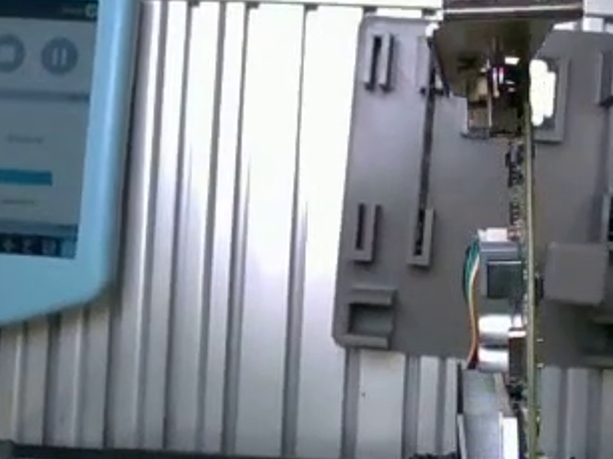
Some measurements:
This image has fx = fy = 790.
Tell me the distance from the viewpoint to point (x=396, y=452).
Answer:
Approximately 518 millimetres.
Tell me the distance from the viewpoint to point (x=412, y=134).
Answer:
Approximately 505 millimetres.
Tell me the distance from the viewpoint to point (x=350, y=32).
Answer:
Approximately 521 millimetres.
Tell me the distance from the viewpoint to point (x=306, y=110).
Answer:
Approximately 526 millimetres.
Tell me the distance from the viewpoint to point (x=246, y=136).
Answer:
Approximately 533 millimetres.
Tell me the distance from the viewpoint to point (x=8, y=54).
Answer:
Approximately 525 millimetres.
